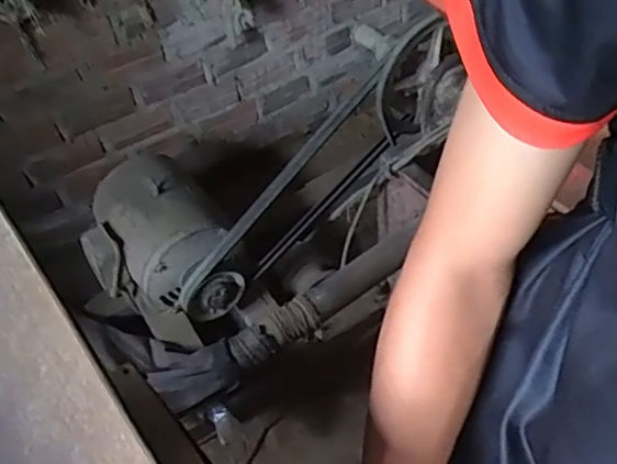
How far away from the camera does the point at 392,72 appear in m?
1.261

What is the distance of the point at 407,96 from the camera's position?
4.517ft

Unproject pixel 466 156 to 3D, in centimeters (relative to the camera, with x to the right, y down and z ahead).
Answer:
(8.3, -4.0, 32.7)

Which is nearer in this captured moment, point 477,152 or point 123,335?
point 477,152

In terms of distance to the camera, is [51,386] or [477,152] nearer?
[477,152]

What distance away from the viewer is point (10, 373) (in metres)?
0.515

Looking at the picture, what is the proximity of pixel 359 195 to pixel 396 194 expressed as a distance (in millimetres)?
122

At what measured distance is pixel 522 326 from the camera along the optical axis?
399 mm

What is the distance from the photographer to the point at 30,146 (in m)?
1.617

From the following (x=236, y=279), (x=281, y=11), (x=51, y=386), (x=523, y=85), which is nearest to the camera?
(x=523, y=85)

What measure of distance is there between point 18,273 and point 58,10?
1.082m

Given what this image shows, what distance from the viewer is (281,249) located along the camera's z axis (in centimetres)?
151.1

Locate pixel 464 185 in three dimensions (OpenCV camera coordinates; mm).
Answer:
(84, -25, 331)

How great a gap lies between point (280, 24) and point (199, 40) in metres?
0.260

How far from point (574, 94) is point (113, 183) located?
1327 millimetres

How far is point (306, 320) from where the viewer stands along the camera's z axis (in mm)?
1174

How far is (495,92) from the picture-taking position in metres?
0.285

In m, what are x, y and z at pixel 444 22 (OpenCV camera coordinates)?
(0.277, -0.427, 1.264)

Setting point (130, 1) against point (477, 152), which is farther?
point (130, 1)

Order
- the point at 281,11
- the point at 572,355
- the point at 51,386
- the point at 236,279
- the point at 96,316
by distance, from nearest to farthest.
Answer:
1. the point at 572,355
2. the point at 51,386
3. the point at 236,279
4. the point at 96,316
5. the point at 281,11

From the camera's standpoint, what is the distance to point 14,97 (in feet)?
5.022

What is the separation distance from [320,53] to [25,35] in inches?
34.70

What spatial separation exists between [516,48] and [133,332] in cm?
140.0
